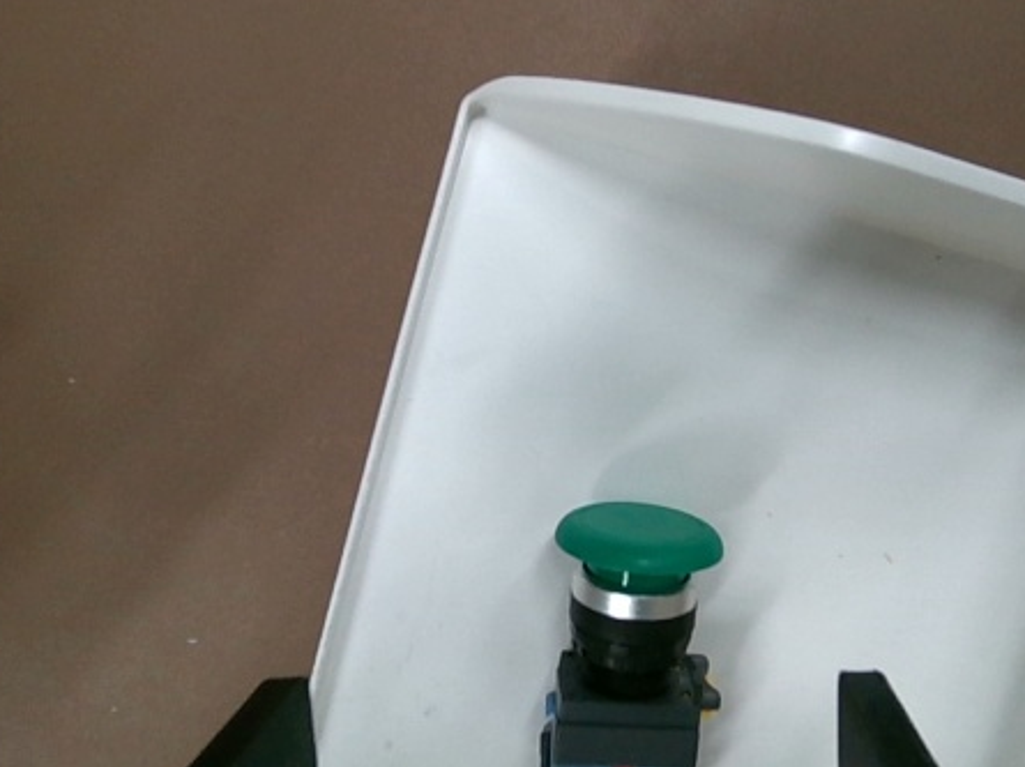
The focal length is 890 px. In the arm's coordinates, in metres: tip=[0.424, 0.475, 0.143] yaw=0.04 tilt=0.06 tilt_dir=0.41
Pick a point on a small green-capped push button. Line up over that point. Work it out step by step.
Small green-capped push button: at (634, 673)
Going straight down, the gripper lands at: (575, 612)
Error right in the picture ≈ 0.013 m
Error up in the picture ≈ -0.014 m
Picture right, in the arm's axes = (cos(yaw), sin(yaw)) = (cos(0.04), sin(0.04)) = (0.999, 0.040)
Picture up, in the arm's axes = (-sin(yaw), cos(yaw)) = (-0.040, 0.999)
Move = error right · picture right + error up · picture up = 0.013 · (0.999, 0.040) + (-0.014) · (-0.040, 0.999) = (0.014, -0.013) m
New position = tip + move = (0.424, 0.475) + (0.014, -0.013) = (0.438, 0.462) m
Length of the move = √(0.014² + (-0.013)²) = 0.019 m
Lined up to begin with (within 0.02 m)? 0.019 < 0.02, so yes
